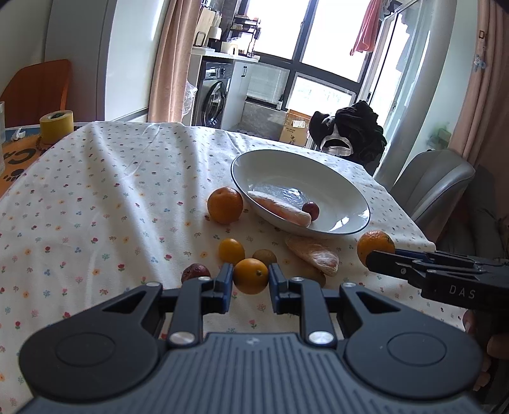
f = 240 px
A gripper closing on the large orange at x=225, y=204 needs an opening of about 4.0cm.
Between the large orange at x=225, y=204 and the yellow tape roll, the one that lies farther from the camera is the yellow tape roll.
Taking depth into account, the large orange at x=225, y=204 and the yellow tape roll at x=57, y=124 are 39.6cm apart.
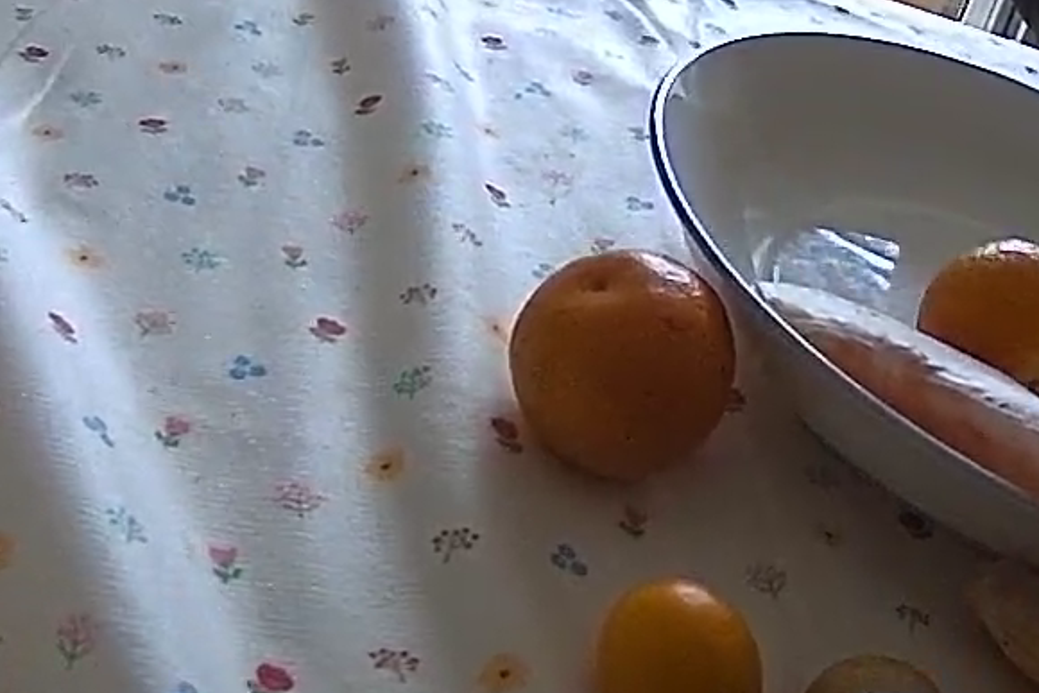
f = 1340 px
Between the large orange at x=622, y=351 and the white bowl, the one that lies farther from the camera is the white bowl.
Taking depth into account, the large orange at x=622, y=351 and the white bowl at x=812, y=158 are 13.1cm apart.
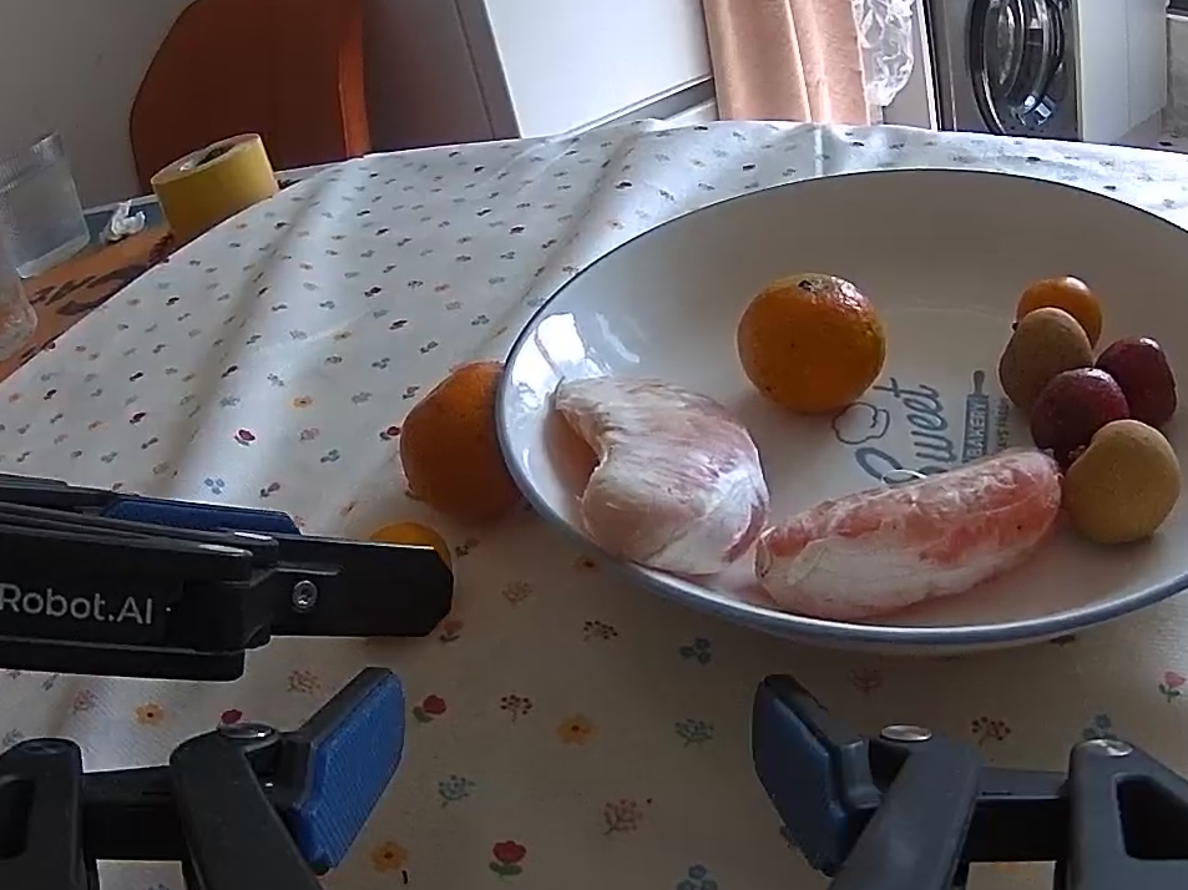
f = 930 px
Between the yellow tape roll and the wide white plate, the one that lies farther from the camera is the yellow tape roll.
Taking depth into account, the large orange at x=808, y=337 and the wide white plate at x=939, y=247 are 8.0cm apart.
